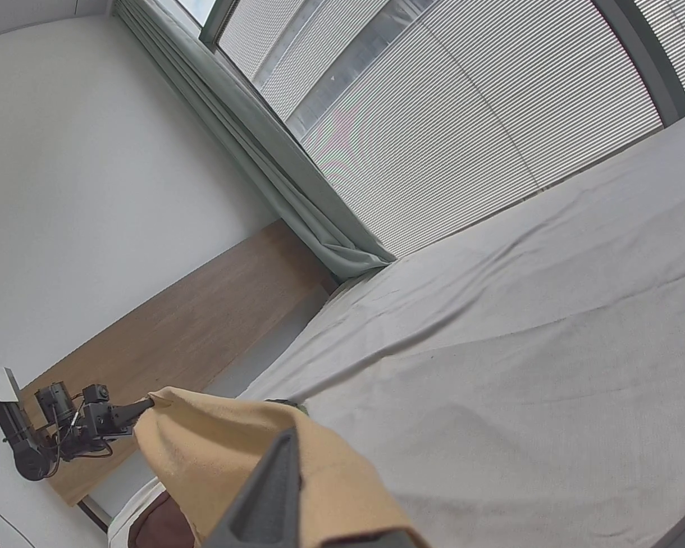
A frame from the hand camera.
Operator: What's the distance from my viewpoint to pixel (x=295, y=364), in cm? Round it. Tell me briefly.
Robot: The depth of pixel (x=295, y=364) is 91 cm.
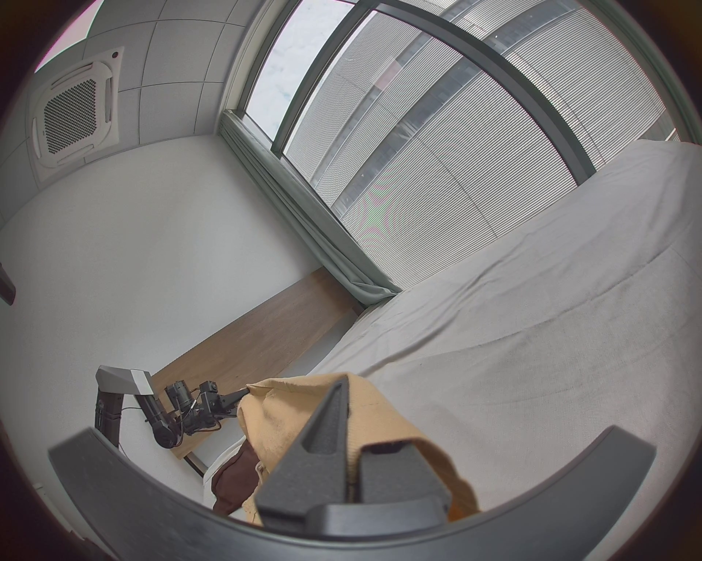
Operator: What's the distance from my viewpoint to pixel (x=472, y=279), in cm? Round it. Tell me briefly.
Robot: The depth of pixel (x=472, y=279) is 62 cm.
